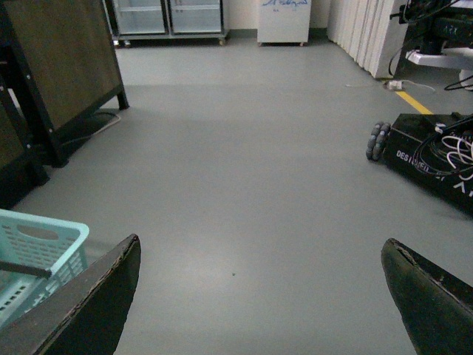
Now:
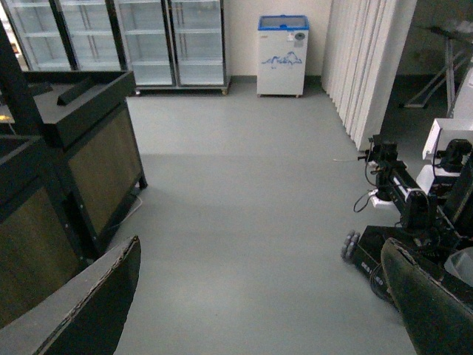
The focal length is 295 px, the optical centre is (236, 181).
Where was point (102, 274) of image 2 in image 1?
on the gripper
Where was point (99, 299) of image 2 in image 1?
on the gripper
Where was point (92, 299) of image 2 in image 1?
on the gripper
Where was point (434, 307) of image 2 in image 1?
on the gripper
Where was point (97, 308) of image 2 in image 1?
on the gripper
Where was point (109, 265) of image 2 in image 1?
on the gripper
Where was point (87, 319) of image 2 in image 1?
on the gripper
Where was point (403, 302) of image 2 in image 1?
on the gripper
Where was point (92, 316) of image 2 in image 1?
on the gripper
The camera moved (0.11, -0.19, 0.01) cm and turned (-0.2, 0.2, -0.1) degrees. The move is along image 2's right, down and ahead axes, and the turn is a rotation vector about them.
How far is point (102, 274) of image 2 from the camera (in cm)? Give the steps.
In image 1: it moves with the camera, so can't triangulate
Estimated depth: about 7.8 cm
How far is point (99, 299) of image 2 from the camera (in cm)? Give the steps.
In image 1: it moves with the camera, so can't triangulate
Estimated depth: about 7.5 cm
